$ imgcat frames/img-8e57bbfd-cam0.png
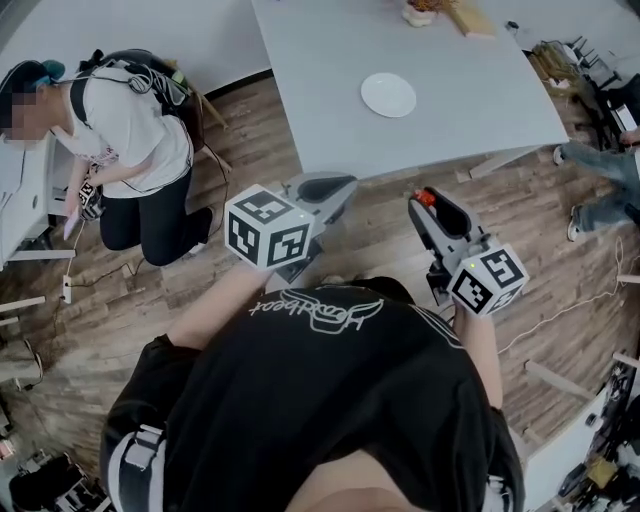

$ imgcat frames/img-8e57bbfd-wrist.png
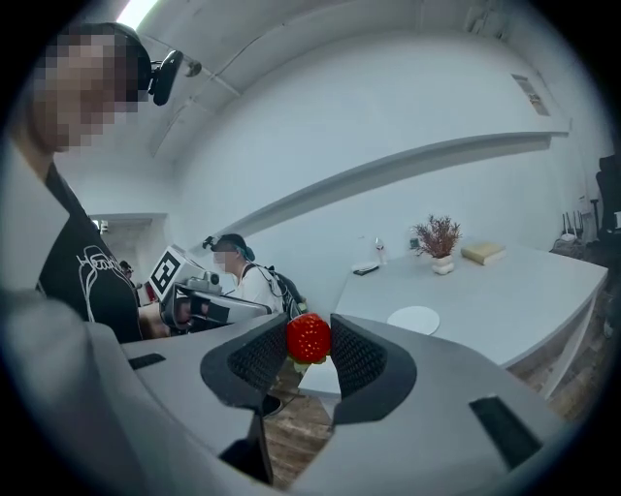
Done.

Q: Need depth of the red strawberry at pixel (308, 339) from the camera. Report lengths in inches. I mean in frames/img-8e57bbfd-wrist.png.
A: 3.9 inches
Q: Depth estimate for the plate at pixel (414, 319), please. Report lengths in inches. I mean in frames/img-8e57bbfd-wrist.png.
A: 13.9 inches
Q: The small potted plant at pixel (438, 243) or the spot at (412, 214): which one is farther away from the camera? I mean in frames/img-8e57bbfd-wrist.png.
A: the spot at (412, 214)
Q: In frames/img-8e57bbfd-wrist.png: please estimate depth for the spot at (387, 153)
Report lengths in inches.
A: 32.7 inches
